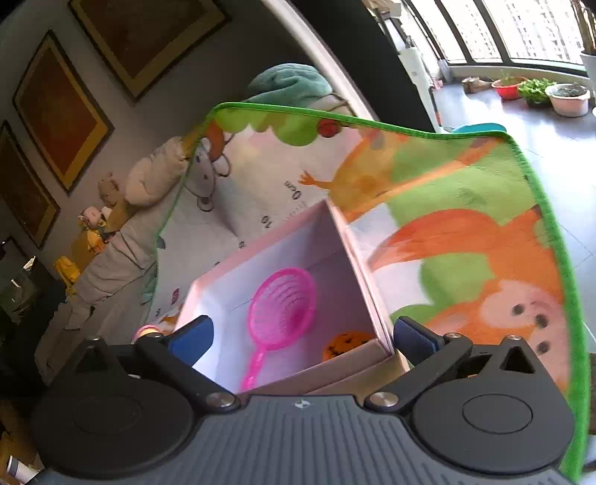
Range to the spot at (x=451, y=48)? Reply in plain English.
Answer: Roughly 2237 mm from the viewpoint.
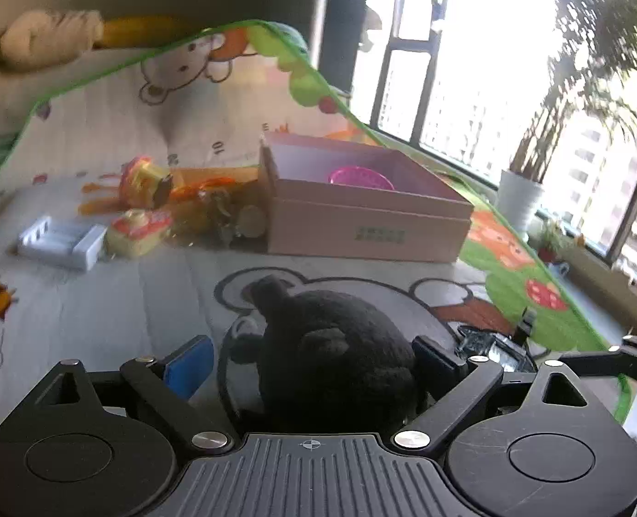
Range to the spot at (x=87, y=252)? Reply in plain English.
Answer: Roughly 220 mm from the viewpoint.
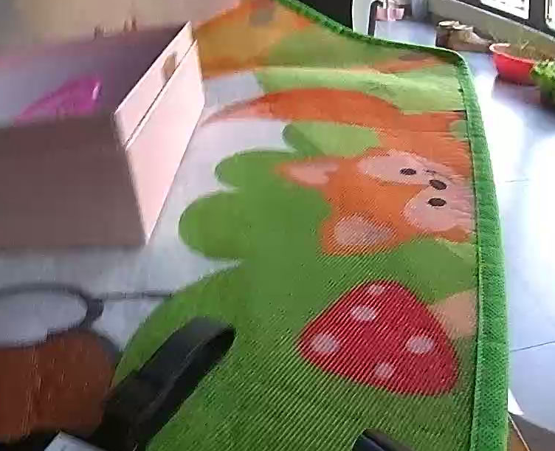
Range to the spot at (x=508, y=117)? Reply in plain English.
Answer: Roughly 1947 mm from the viewpoint.
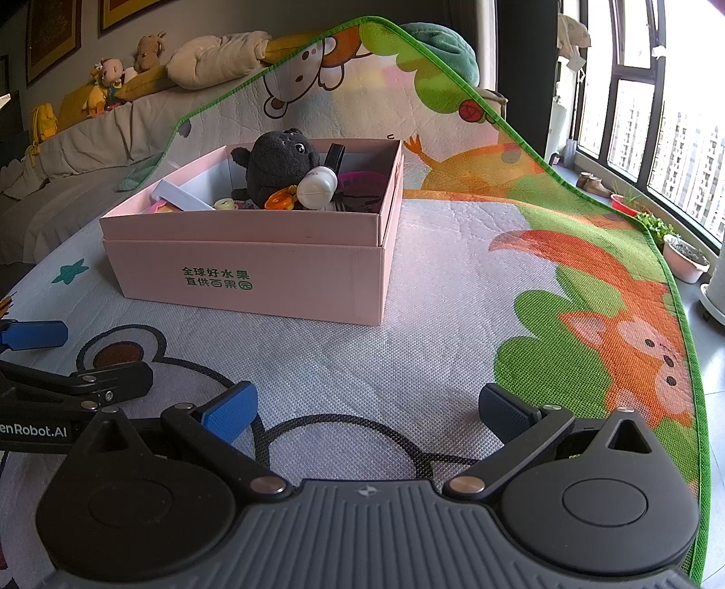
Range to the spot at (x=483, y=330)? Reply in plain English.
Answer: Roughly 193 mm from the viewpoint.
